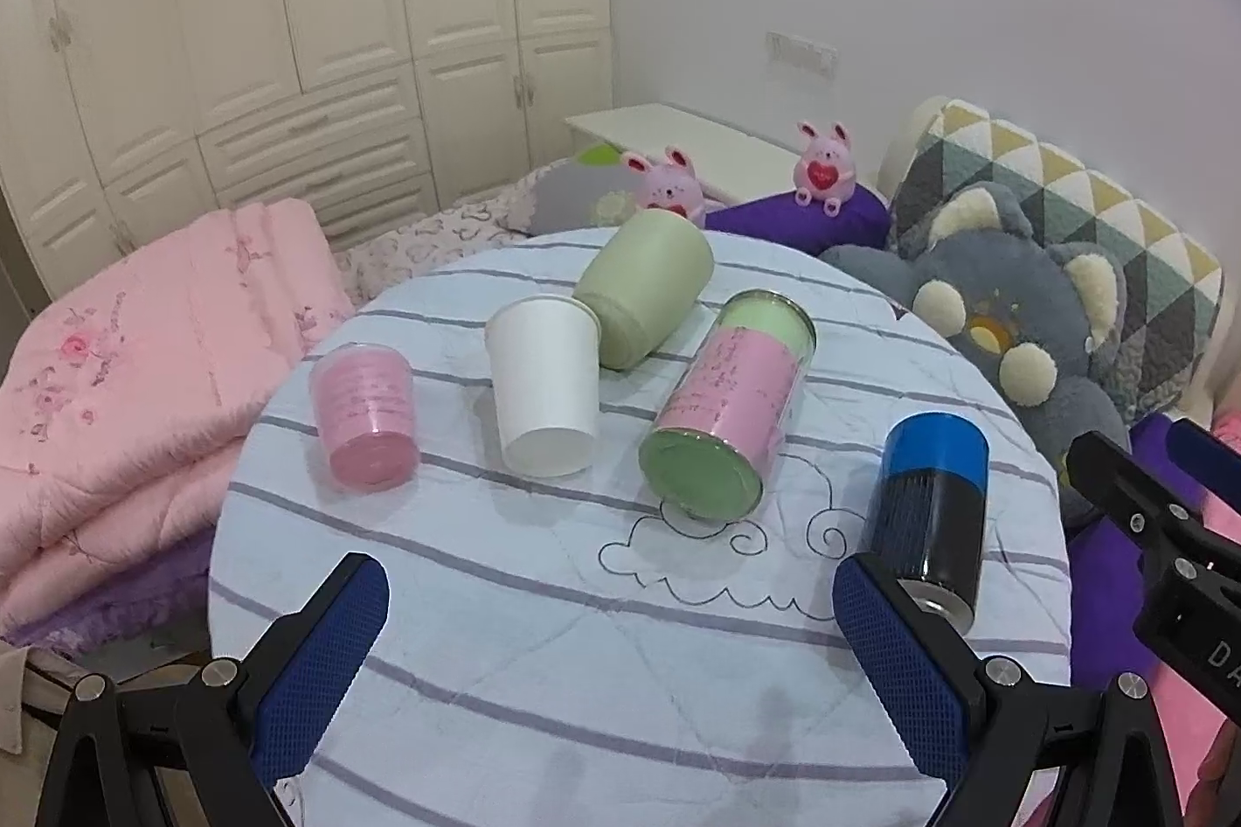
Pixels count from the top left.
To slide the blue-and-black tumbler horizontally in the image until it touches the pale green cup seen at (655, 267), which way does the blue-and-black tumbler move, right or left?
left
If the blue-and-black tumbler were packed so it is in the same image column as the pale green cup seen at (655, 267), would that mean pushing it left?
yes
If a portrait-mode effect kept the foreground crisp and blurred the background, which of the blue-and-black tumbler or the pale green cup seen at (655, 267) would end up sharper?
the blue-and-black tumbler
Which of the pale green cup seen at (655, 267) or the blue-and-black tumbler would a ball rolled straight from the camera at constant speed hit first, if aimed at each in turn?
the blue-and-black tumbler
